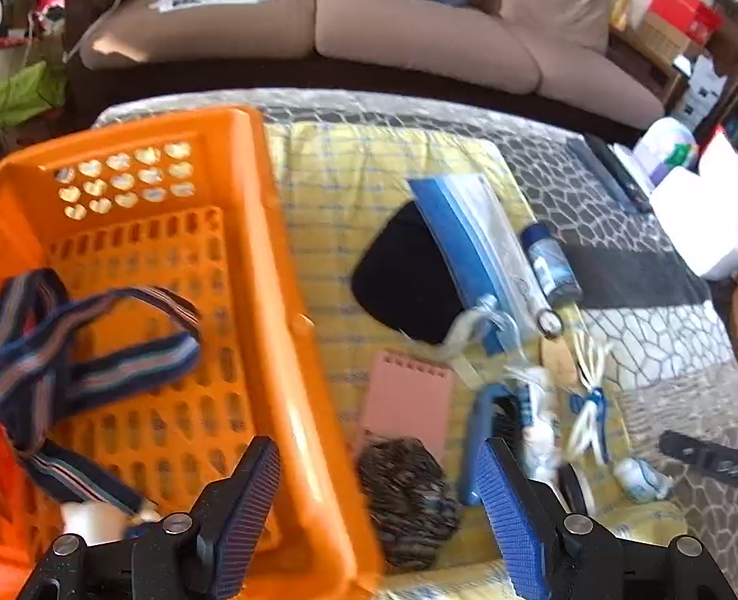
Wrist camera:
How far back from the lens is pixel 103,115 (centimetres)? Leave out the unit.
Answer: 43.1
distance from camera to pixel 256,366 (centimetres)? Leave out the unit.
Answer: 25.3
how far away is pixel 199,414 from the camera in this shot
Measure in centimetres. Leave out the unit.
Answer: 22.4
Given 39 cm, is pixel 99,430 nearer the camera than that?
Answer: yep
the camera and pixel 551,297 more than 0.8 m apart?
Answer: nope
